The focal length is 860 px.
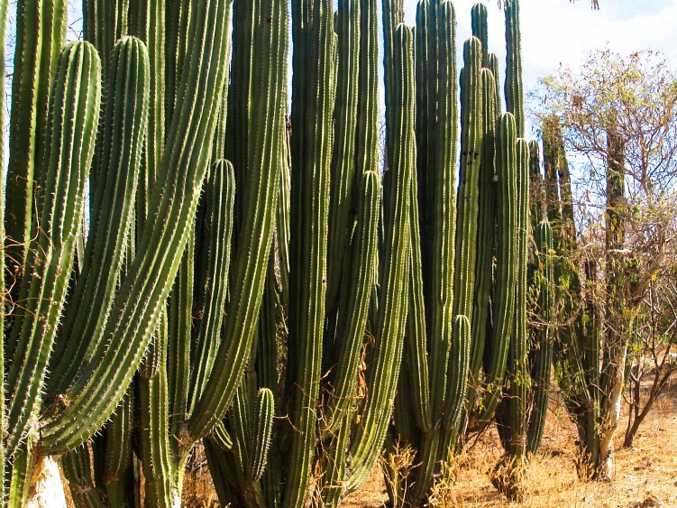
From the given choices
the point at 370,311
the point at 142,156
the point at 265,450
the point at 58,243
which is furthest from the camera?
the point at 370,311

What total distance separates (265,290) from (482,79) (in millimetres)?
3297

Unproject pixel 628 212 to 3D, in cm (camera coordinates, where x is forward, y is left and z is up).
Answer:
(976, -336, 49)

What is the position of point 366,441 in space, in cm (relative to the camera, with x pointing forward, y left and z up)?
(592, -19, -130)

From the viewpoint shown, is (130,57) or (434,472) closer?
(130,57)

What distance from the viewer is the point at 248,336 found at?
4.79 meters

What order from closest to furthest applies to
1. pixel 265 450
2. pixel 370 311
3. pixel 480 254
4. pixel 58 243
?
pixel 58 243, pixel 265 450, pixel 370 311, pixel 480 254

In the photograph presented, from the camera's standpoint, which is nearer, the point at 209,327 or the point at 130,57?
the point at 130,57

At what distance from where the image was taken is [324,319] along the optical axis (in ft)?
18.9

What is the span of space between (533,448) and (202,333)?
451cm

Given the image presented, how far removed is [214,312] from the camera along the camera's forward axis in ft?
15.8

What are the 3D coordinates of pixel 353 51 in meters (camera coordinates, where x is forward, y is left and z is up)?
(6.31, -0.12, 1.45)

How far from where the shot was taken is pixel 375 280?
20.1 feet

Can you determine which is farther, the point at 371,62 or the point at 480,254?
the point at 480,254

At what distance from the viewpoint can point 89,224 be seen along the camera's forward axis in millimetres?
3931

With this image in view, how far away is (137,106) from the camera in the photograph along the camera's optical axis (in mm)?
3866

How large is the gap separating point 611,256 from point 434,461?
362cm

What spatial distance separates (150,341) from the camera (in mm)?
3832

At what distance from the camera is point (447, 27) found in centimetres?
738

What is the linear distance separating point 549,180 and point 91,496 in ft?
22.9

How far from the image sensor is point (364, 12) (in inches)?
256

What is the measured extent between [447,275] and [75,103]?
12.9 ft

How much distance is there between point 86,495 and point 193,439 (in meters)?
0.60
